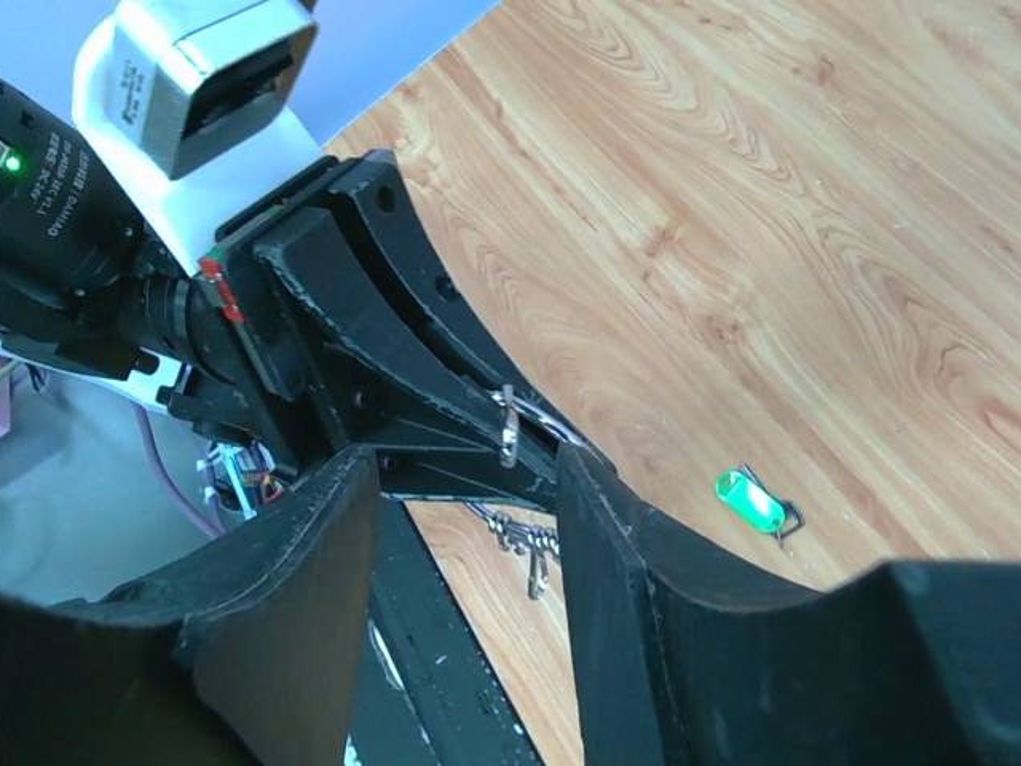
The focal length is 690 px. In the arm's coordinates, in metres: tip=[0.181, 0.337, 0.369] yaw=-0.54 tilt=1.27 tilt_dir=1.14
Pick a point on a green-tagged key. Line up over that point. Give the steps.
Green-tagged key: at (744, 493)
Where the gripper would land: (644, 587)
Gap right in the image ≈ 0.070 m
Gap up in the image ≈ 0.056 m
Image right, in the arm's axes = (cos(yaw), sin(yaw)) = (cos(-0.54), sin(-0.54)) = (0.858, -0.514)
Image up, in the arm's axes = (-sin(yaw), cos(yaw)) = (0.514, 0.858)
Move = gap right × image right + gap up × image up = 0.070 × (0.858, -0.514) + 0.056 × (0.514, 0.858) = (0.089, 0.012) m
New position = tip + move = (0.181, 0.337) + (0.089, 0.012) = (0.270, 0.349) m
Length of the move = √(0.089² + 0.012²) = 0.090 m
Already lined up (within 0.02 m)? 0.090 ≥ 0.02, so no
